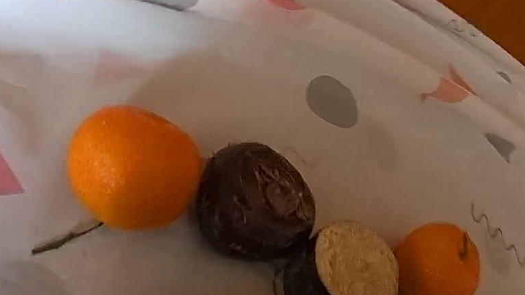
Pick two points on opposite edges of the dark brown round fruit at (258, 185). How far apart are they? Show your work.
Actual span ≈ 4.1 cm
Opposite edges: (244, 259), (267, 146)
Span in the image = √((267 - 244)² + (259 - 146)²) = 115 px
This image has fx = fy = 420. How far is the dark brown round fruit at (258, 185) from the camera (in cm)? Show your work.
Depth = focal length · actual span / span in the image = 420 · 4.1 / 115 = 15.0 cm
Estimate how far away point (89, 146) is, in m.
0.113
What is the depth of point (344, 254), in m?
0.139
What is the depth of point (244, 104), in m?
0.181
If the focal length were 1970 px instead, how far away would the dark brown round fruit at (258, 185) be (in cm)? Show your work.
Depth = focal length · actual span / span in the image = 1970 · 4.1 / 115 = 70.2 cm
